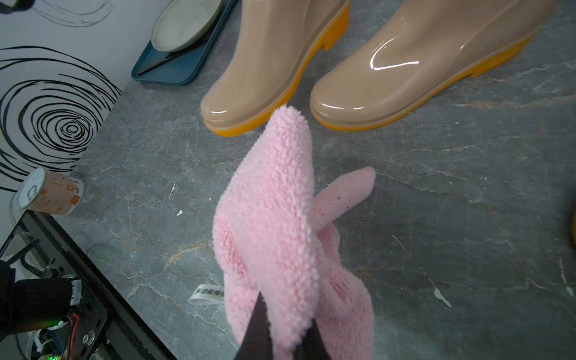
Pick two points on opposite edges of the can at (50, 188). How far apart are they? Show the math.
Actual span ≈ 7.3 cm
Opposite edges: (46, 212), (53, 172)
Apparent span = √((53 - 46)² + (212 - 172)²) = 41 px
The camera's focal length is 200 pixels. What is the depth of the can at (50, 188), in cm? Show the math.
Depth = focal length × actual span / apparent span = 200 × 7.3 / 41 = 35.6 cm
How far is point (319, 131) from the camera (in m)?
0.274
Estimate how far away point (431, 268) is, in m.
0.186
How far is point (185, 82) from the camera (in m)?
0.412
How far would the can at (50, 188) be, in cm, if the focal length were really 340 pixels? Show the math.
Depth = focal length × actual span / apparent span = 340 × 7.3 / 41 = 60.5 cm
